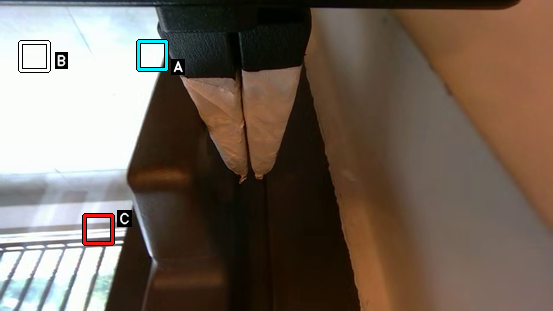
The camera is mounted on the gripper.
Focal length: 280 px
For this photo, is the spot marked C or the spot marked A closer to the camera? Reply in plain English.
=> That's the spot marked A.
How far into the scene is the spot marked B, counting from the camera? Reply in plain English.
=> The depth is 1.19 m.
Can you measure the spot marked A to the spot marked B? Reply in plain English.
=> Close to 0.50 m.
